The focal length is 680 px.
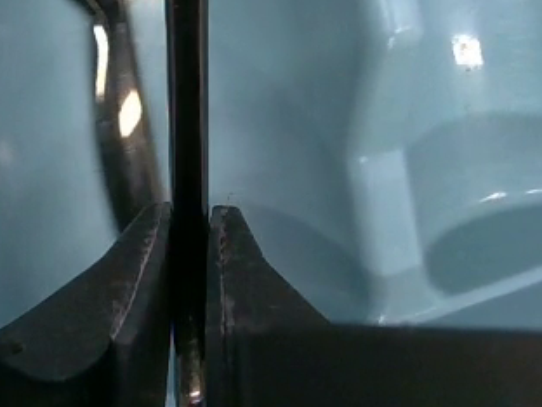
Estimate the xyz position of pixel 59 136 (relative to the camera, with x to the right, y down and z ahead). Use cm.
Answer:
(-6.4, -2.0, 20.2)

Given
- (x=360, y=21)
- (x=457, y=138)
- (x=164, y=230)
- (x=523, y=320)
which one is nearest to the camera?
(x=164, y=230)

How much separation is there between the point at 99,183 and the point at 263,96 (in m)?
0.058

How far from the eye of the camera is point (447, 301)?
0.675 feet

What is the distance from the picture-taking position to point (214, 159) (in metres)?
0.219

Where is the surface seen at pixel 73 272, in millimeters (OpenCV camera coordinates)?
(-61, 21, 208)

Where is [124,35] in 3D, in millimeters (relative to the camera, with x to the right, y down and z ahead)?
(-45, -52, 204)

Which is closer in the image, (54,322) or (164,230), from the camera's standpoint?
(54,322)

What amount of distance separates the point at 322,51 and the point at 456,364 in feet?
0.529

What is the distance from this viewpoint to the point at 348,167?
7.67 inches

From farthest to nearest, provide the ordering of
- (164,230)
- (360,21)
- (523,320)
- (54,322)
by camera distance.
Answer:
(523,320) > (360,21) > (164,230) > (54,322)

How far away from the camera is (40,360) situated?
40mm

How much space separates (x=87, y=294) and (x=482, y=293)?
0.484 ft

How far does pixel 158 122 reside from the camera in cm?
21.1

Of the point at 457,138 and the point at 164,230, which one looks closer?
the point at 164,230

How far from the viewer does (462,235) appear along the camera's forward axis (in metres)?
0.250

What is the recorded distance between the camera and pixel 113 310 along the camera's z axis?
0.284 feet

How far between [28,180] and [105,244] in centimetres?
3.2

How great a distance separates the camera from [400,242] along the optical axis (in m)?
0.199

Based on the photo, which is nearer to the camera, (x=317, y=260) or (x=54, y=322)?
(x=54, y=322)

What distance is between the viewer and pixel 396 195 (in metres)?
0.197

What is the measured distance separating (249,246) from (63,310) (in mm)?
39

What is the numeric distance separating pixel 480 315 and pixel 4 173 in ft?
0.464
